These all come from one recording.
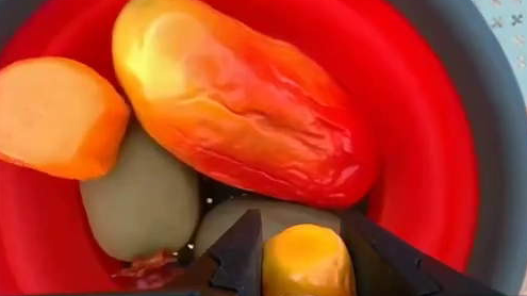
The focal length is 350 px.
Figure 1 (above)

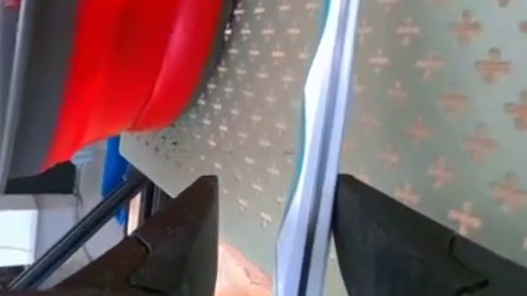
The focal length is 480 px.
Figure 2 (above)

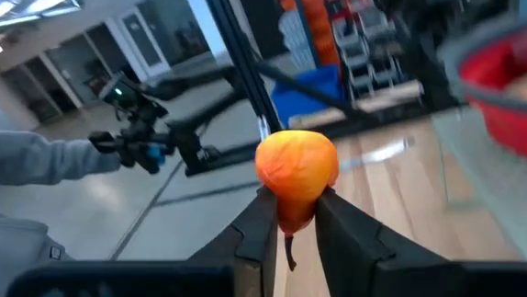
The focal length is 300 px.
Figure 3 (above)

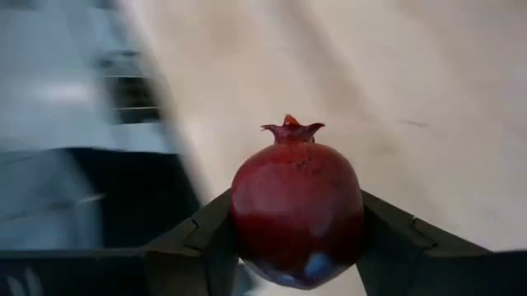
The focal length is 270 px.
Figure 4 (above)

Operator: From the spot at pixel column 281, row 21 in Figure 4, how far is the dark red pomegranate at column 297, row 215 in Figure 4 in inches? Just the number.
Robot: 6.7
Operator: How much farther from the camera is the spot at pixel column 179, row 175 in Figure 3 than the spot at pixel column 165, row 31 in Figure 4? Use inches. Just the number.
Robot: 101.9
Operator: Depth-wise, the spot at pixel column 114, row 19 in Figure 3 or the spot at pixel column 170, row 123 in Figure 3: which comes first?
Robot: spot at pixel column 170, row 123 in Figure 3
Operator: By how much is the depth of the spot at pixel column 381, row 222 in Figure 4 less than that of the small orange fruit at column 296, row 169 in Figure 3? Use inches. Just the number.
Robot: 0.8
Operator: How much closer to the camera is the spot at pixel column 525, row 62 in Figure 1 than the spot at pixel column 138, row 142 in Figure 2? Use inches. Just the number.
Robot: 3.6
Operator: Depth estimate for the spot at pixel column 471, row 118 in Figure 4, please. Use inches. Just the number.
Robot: 5.4
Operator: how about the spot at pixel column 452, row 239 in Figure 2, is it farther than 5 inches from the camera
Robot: no
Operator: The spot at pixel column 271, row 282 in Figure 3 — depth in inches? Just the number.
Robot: 3.2
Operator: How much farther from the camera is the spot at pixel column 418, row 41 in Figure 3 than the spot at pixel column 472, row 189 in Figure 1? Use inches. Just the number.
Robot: 13.0
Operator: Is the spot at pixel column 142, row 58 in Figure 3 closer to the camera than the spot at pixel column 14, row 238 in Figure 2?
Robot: no
